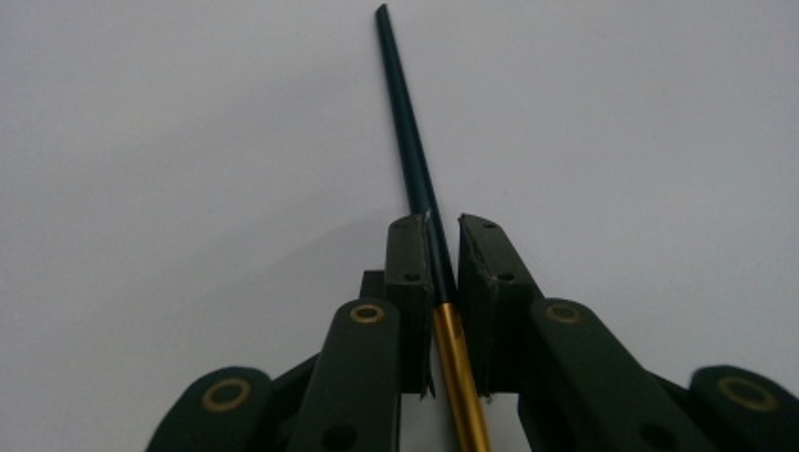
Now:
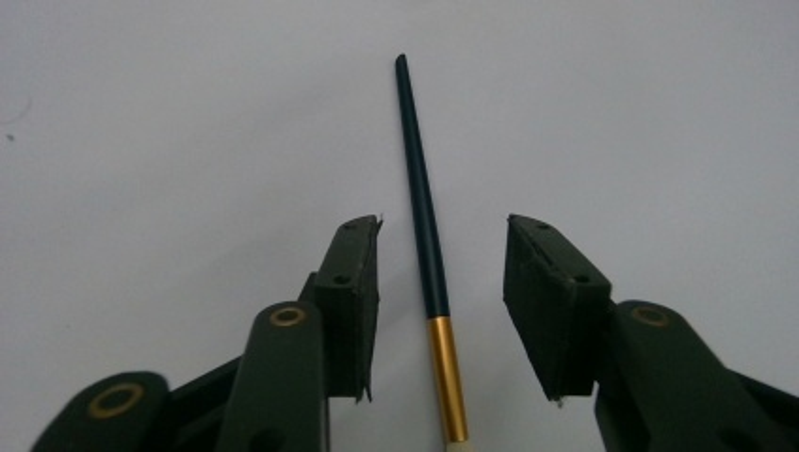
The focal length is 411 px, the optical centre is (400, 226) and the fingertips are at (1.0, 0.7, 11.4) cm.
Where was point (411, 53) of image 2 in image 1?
[398, 8]
